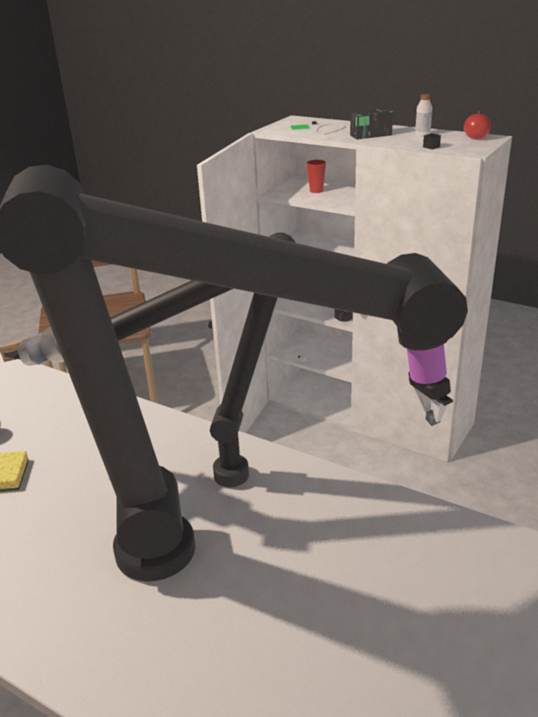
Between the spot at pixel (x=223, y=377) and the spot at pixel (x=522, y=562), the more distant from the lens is the spot at pixel (x=223, y=377).
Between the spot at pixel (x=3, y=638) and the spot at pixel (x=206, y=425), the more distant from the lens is the spot at pixel (x=206, y=425).
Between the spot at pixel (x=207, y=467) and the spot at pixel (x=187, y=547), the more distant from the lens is the spot at pixel (x=207, y=467).
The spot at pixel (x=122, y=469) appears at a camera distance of 1.11 metres.
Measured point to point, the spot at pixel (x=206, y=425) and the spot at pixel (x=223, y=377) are 1.05 metres apart.
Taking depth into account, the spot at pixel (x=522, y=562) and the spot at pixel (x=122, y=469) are 0.69 metres apart.
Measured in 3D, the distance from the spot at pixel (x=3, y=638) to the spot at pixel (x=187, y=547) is 0.32 metres.
